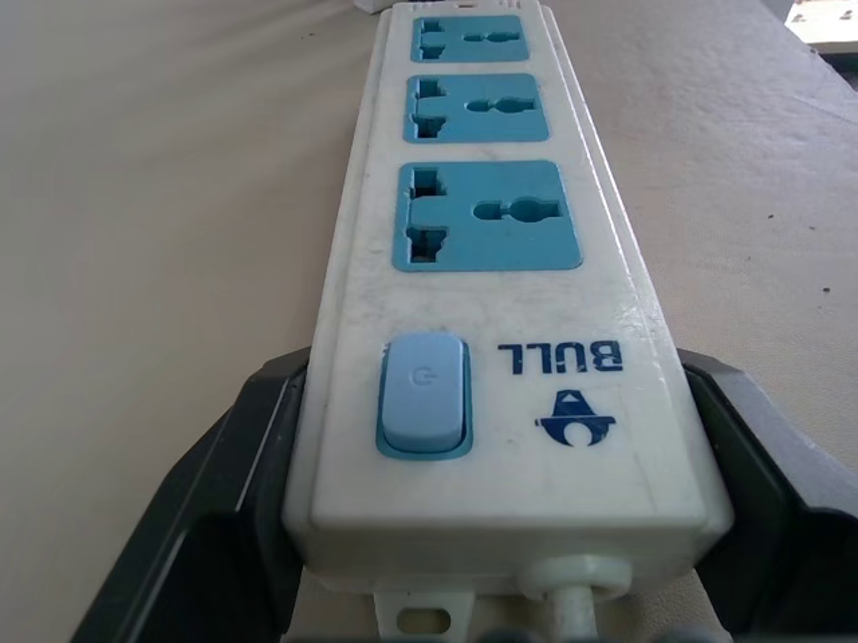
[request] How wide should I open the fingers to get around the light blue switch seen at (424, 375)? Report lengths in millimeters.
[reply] 11
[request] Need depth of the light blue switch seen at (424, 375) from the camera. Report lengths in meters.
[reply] 0.071
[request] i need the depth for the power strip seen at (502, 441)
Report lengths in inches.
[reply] 2.7
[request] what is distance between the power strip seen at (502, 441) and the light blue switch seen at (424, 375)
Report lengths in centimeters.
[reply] 1.3
